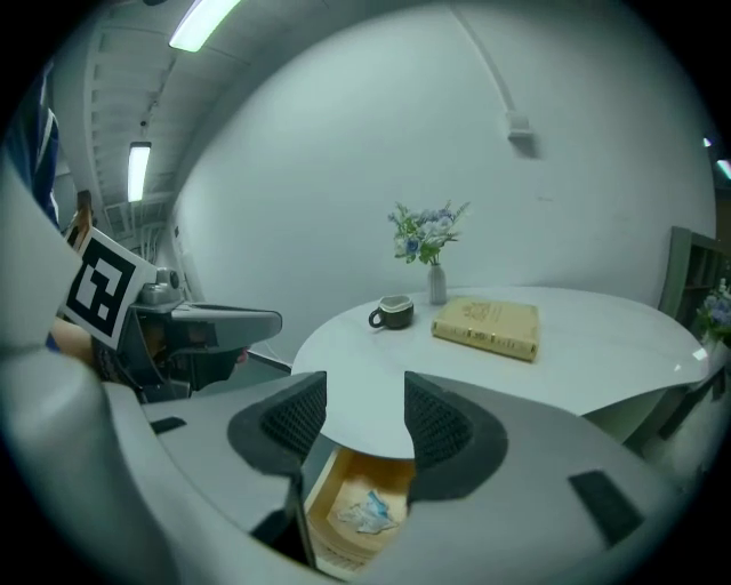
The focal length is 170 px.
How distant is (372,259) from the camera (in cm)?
74.4

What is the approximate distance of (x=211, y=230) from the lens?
3.915 ft

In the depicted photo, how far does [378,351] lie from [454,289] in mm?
423

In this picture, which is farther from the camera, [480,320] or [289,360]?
[289,360]

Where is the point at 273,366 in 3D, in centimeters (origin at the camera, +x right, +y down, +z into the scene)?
(-87.3, 72.1, 146.5)

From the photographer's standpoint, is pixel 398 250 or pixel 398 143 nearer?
pixel 398 250

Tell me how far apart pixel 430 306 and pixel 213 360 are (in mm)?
548

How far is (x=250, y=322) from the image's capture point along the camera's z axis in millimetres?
144

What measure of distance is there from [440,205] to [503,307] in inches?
16.51

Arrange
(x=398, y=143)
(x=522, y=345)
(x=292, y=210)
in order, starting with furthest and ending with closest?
1. (x=292, y=210)
2. (x=398, y=143)
3. (x=522, y=345)

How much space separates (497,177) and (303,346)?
836 millimetres

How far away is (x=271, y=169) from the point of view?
772 mm

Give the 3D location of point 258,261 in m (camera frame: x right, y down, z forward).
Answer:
(-0.712, -0.201, 1.046)

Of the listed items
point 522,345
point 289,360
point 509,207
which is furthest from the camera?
point 289,360

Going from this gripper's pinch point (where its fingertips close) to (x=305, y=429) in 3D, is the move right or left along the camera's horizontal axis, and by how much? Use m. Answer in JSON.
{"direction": "left", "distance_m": 0.028}

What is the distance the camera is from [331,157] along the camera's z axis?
2.105 ft

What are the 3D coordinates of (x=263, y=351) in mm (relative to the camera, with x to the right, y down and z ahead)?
(-960, 572, 1449)

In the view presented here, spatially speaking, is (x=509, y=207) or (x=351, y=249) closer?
(x=509, y=207)

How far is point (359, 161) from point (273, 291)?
0.933 m

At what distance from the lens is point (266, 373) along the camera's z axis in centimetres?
142.6

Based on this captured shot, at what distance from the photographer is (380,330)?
0.465m

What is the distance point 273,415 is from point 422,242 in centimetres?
40.5

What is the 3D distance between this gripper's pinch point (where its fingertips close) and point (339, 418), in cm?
19.9

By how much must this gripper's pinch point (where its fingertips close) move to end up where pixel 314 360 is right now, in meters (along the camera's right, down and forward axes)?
(-0.112, 0.113, 0.280)

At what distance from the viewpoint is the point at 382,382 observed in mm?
296

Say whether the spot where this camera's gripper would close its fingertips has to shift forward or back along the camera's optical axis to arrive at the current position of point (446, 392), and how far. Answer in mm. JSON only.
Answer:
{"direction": "back", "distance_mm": 34}

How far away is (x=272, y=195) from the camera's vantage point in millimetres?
830
